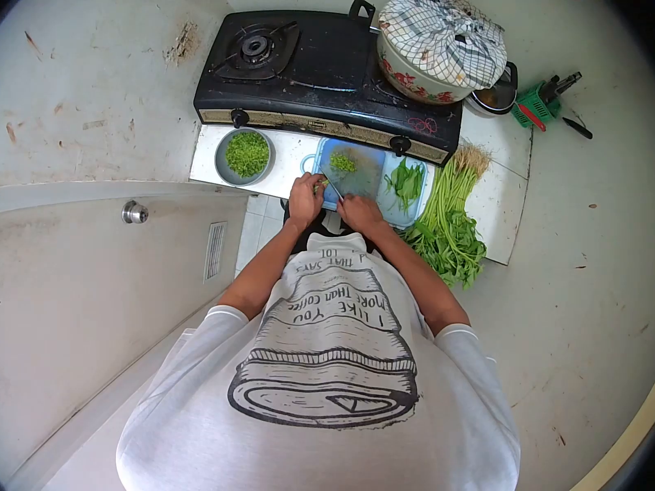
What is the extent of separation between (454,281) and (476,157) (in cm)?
37.8

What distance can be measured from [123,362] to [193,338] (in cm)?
66.5

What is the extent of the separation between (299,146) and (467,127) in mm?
515

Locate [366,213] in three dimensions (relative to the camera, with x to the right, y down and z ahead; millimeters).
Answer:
(90, -74, 571)

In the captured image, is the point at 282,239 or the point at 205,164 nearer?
the point at 282,239

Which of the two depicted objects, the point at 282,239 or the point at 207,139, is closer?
the point at 282,239

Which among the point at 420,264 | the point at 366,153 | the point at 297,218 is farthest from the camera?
the point at 366,153

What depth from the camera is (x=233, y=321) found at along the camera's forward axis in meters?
0.326

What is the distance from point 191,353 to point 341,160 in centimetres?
55.9

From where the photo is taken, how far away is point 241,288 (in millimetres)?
395

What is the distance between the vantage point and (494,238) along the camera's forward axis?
67.9cm

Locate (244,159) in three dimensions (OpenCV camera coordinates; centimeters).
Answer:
(-22.4, -23.7, 63.5)

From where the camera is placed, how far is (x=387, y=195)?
0.670m

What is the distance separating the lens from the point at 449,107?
20.08 inches

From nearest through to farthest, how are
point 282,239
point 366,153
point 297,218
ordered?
point 282,239 < point 297,218 < point 366,153

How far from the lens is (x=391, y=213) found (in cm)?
68.2

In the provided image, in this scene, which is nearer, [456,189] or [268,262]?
[268,262]

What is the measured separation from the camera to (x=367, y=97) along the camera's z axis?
522 millimetres

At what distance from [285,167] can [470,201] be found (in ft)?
1.836

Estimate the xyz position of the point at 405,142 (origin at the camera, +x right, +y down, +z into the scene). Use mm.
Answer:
(193, -254, 565)

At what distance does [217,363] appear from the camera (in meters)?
0.233

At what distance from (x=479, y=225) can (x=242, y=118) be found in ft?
2.511

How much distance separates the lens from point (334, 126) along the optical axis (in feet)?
1.886
